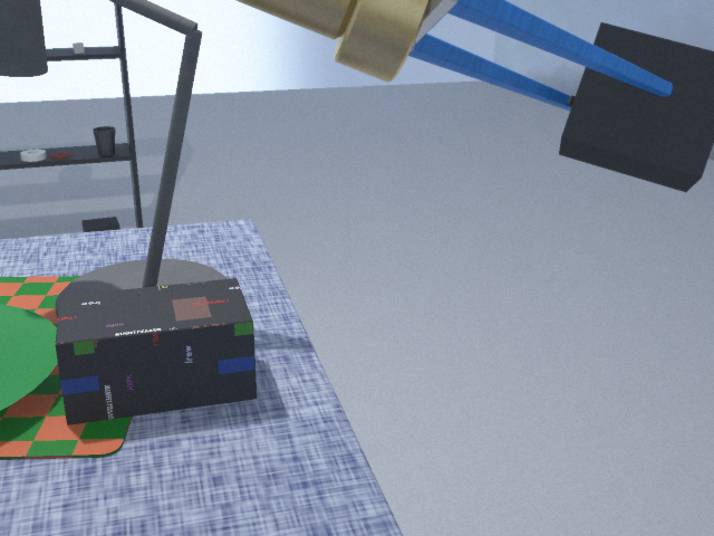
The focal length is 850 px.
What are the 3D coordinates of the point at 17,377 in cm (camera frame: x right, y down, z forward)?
(-24.1, 7.8, 60.0)

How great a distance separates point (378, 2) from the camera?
1.179ft

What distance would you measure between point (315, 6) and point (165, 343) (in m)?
0.274

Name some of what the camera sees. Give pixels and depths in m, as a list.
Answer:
- block (642, 117): 0.394 m
- box (154, 350): 0.561 m

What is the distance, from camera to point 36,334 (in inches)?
25.70

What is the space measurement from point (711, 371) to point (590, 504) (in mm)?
645

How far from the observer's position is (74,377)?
0.552 m

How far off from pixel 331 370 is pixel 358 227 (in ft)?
3.307

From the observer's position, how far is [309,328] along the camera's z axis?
221.1cm

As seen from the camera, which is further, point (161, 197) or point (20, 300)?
point (20, 300)

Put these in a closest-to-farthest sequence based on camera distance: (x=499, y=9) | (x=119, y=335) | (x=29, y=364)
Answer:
(x=499, y=9)
(x=119, y=335)
(x=29, y=364)

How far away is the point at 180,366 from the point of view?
1.871 ft

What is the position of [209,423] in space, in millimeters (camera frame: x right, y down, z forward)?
(-100, 105, 571)

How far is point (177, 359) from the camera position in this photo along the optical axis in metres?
0.568

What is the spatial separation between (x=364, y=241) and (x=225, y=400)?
2229 millimetres

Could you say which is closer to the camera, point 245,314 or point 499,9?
point 499,9

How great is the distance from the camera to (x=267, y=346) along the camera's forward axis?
2.212 ft

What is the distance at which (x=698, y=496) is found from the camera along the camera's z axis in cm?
157.5
